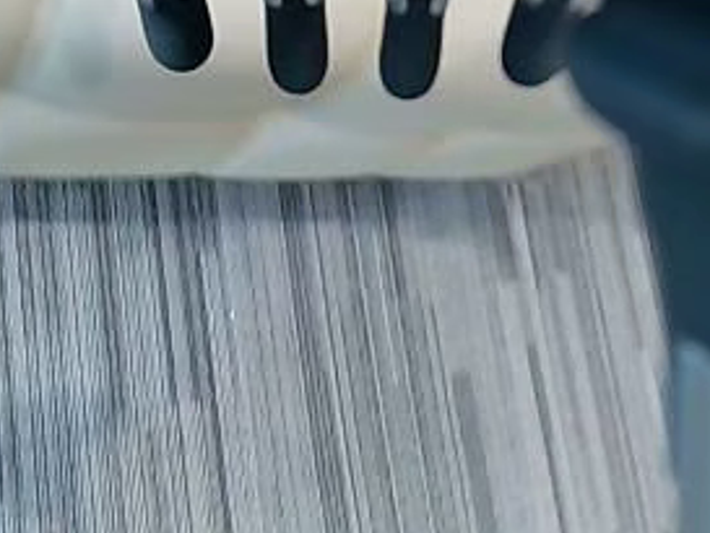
true distance pixel (651, 367) to pixel (557, 209) = 25 centimeters
pixel (495, 188) depth from viewpoint = 93 centimeters
more distant: pixel (154, 386) or pixel (557, 209) = pixel (557, 209)
camera proximity pixel (219, 508) vs pixel (521, 422) = pixel (219, 508)
depth of pixel (651, 367) = 105 centimeters
point-to-point distance pixel (495, 188)–pixel (154, 386) = 45 centimeters
